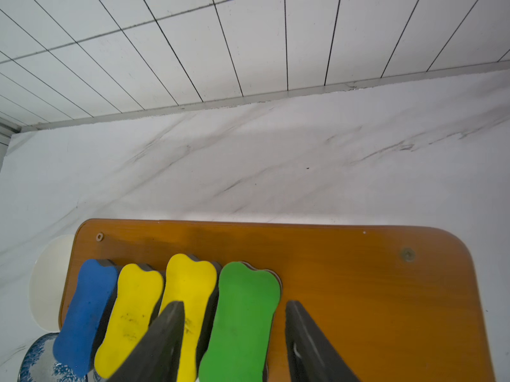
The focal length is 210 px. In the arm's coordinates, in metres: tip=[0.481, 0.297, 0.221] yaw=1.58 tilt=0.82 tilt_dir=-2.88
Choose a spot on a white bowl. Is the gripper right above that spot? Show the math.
White bowl: pixel (47, 280)
Where the gripper would land: (251, 301)
Offset right in the picture ≈ -0.336 m
Offset up in the picture ≈ -0.003 m
Picture right, in the arm's axes = (cos(yaw), sin(yaw)) = (cos(1.58), sin(1.58)) = (-0.009, 1.000)
Picture up, in the arm's axes = (-sin(yaw), cos(yaw)) = (-1.000, -0.009)
Move = offset right * picture right + offset up * picture up = -0.336 * (-0.009, 1.000) + (-0.003) * (-1.000, -0.009) = (0.006, -0.336) m
Target = tip + move = (0.481, 0.297) + (0.006, -0.336) = (0.487, -0.039) m
Length of the move = sqrt(0.006^2 + (-0.336)^2) = 0.336 m
Lined up (within 0.02 m)? 0.336 >= 0.02, so no
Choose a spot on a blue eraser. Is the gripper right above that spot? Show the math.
Blue eraser: pixel (79, 338)
Where the gripper would land: (251, 301)
Offset right in the picture ≈ -0.127 m
Offset up in the picture ≈ -0.029 m
Picture right, in the arm's axes = (cos(yaw), sin(yaw)) = (cos(1.58), sin(1.58)) = (-0.009, 1.000)
Picture up, in the arm's axes = (-sin(yaw), cos(yaw)) = (-1.000, -0.009)
Move = offset right * picture right + offset up * picture up = -0.127 * (-0.009, 1.000) + (-0.029) * (-1.000, -0.009) = (0.030, -0.127) m
Target = tip + move = (0.481, 0.297) + (0.030, -0.127) = (0.511, 0.170) m
Length of the move = sqrt(0.030^2 + (-0.127)^2) = 0.130 m
Lined up (within 0.02 m)? 0.130 >= 0.02, so no
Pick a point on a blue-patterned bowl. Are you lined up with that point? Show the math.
Blue-patterned bowl: pixel (41, 369)
Where the gripper would land: (251, 301)
Offset right in the picture ≈ -0.328 m
Offset up in the picture ≈ -0.113 m
Picture right, in the arm's axes = (cos(yaw), sin(yaw)) = (cos(1.58), sin(1.58)) = (-0.009, 1.000)
Picture up, in the arm's axes = (-sin(yaw), cos(yaw)) = (-1.000, -0.009)
Move = offset right * picture right + offset up * picture up = -0.328 * (-0.009, 1.000) + (-0.113) * (-1.000, -0.009) = (0.116, -0.327) m
Target = tip + move = (0.481, 0.297) + (0.116, -0.327) = (0.597, -0.030) m
Length of the move = sqrt(0.116^2 + (-0.327)^2) = 0.347 m
Lined up (within 0.02 m)? 0.347 >= 0.02, so no
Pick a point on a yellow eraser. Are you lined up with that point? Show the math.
Yellow eraser: pixel (139, 283)
Where the gripper would land: (251, 301)
Offset right in the picture ≈ -0.083 m
Offset up in the picture ≈ 0.007 m
Picture right, in the arm's axes = (cos(yaw), sin(yaw)) = (cos(1.58), sin(1.58)) = (-0.009, 1.000)
Picture up, in the arm's axes = (-sin(yaw), cos(yaw)) = (-1.000, -0.009)
Move = offset right * picture right + offset up * picture up = -0.083 * (-0.009, 1.000) + 0.007 * (-1.000, -0.009) = (-0.006, -0.083) m
Target = tip + move = (0.481, 0.297) + (-0.006, -0.083) = (0.475, 0.214) m
Length of the move = sqrt((-0.006)^2 + (-0.083)^2) = 0.083 m
Lined up (within 0.02 m)? 0.083 >= 0.02, so no
